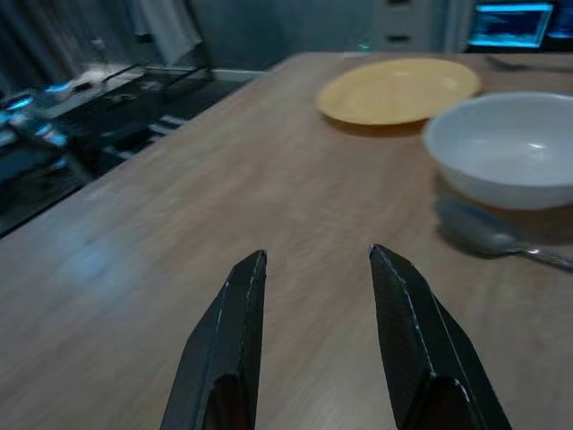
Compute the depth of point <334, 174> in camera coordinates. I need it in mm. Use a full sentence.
Seen from the camera, point <334, 174> lies at a depth of 416 millimetres.
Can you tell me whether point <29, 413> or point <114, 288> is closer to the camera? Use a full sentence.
Depth-wise, of point <29, 413> and point <114, 288>, the nearer is point <29, 413>.
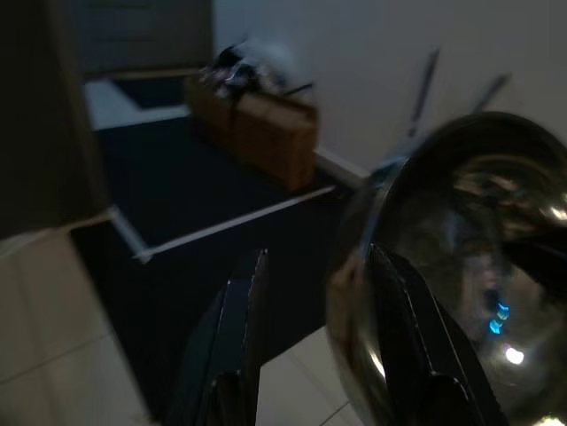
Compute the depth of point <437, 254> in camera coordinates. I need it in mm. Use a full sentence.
Seen from the camera, point <437, 254> lies at a depth of 175 millimetres.
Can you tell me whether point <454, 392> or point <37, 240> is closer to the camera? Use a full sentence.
Depth-wise, of point <454, 392> and point <37, 240>, the nearer is point <454, 392>.
